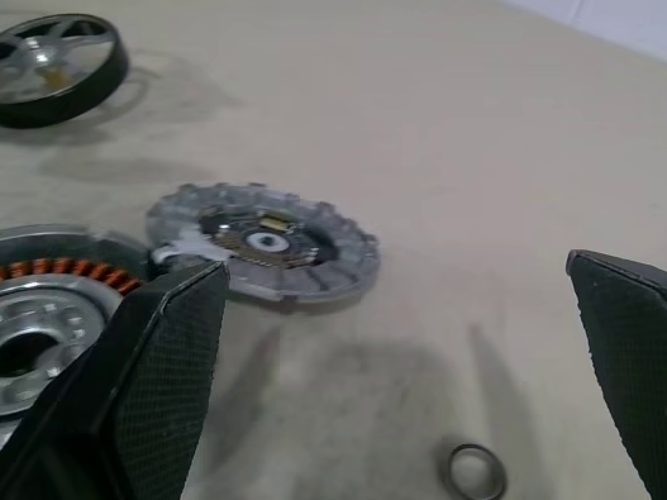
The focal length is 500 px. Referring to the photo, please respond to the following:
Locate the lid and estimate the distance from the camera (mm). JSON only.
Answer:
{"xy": [266, 243], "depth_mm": 203}

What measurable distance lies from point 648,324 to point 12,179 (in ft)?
0.83

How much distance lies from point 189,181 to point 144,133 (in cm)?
5.0

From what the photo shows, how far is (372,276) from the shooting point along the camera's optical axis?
0.21m

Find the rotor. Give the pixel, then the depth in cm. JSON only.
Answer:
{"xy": [43, 66], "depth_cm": 27.8}

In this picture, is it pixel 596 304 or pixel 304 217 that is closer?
pixel 596 304

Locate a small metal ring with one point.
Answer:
(475, 474)

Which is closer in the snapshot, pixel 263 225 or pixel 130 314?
pixel 130 314

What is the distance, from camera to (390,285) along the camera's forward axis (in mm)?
211

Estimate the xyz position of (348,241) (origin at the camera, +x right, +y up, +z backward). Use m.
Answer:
(0.007, 0.004, -0.215)

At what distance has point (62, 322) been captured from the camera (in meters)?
0.16

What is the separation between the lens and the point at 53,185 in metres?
0.23

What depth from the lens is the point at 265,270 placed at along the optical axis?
0.19 metres

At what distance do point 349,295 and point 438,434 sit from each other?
62 mm

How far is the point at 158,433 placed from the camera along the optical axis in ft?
0.23

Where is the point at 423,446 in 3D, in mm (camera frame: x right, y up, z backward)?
(29, -63, -159)

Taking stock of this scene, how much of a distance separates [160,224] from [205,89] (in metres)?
0.15

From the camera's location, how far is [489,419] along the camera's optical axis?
0.17 meters

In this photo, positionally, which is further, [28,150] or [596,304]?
[28,150]

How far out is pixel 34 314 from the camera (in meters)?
0.16
